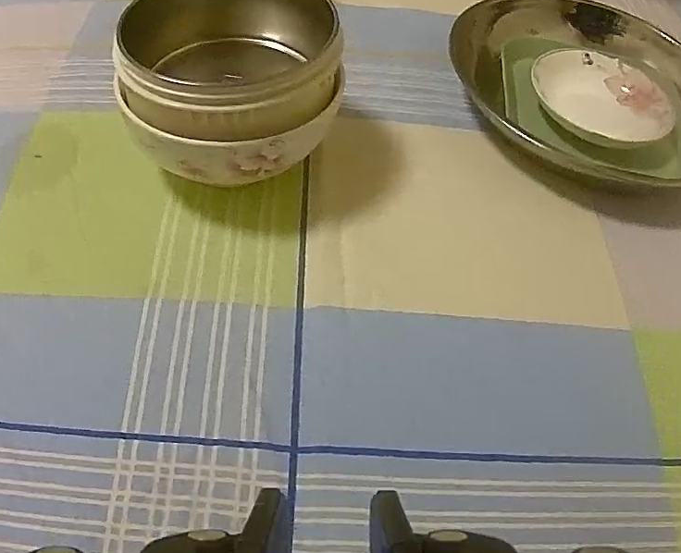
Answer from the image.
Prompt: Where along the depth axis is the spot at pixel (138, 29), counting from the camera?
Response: 35 centimeters

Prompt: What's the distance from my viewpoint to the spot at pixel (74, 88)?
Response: 44 centimeters

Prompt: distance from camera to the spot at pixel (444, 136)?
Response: 43 centimeters

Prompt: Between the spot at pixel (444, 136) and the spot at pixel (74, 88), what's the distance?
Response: 25 centimeters

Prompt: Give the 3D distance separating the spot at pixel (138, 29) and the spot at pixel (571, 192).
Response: 27 centimeters

